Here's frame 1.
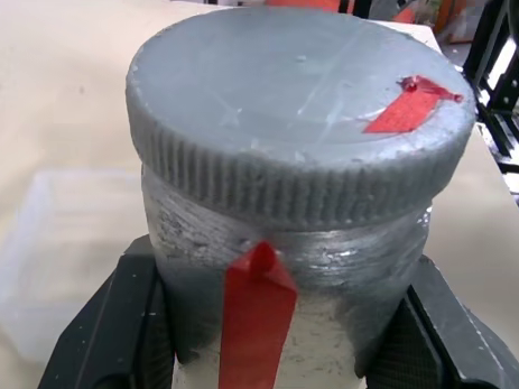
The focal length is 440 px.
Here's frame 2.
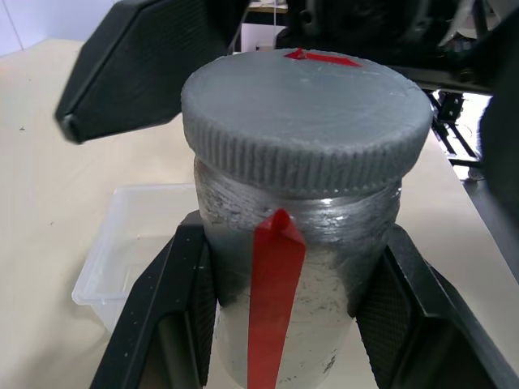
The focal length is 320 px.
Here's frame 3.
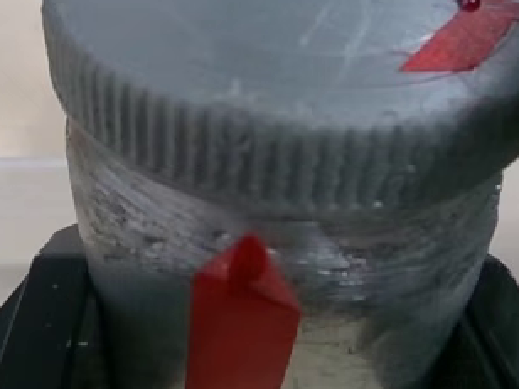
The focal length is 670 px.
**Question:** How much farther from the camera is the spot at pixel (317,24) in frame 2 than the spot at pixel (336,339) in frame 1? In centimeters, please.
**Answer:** 3.3 centimeters

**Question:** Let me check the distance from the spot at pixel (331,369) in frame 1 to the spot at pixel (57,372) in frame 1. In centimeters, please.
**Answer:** 4.1 centimeters

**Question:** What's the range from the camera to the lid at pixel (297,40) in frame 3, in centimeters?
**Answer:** 5.7 centimeters

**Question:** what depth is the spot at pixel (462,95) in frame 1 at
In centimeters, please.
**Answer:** 6.4 centimeters

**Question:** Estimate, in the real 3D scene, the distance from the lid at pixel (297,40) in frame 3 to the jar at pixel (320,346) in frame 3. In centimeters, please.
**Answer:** 2.7 centimeters

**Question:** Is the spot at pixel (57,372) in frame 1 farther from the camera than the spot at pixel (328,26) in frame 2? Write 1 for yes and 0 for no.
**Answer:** 0

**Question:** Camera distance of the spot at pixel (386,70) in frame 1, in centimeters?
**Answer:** 6.7 centimeters

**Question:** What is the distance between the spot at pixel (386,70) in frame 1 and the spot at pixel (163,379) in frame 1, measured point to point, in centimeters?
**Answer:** 6.0 centimeters

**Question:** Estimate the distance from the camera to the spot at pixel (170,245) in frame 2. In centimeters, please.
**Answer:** 7.1 centimeters

